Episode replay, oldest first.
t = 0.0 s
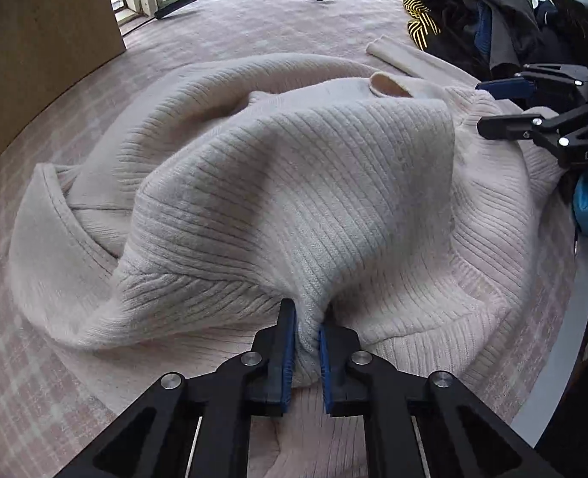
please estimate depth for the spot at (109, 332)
It's 11.0 cm away.

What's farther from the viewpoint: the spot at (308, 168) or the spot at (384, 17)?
Looks like the spot at (384, 17).

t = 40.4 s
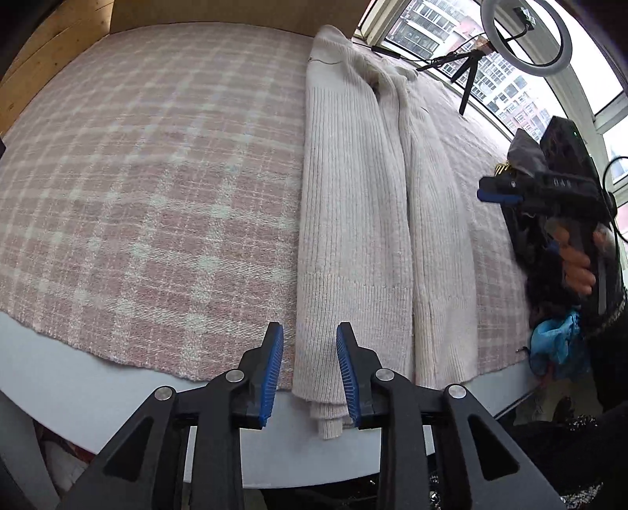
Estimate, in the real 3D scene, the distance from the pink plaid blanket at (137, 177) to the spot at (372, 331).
I get 22.1 cm.

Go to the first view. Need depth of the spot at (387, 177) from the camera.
The camera is 11.0 cm from the spot at (387, 177).

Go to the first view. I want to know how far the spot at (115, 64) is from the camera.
About 22.4 cm from the camera.

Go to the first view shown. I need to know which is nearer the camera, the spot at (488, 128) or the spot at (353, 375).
The nearer one is the spot at (353, 375).

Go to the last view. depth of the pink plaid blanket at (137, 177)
15.3 cm or so.

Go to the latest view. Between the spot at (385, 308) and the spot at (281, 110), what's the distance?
The distance is about 22.3 cm.

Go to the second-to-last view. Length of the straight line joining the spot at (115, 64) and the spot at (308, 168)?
My estimate is 33.0 cm.

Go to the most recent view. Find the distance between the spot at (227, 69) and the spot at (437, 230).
Around 31.8 cm.

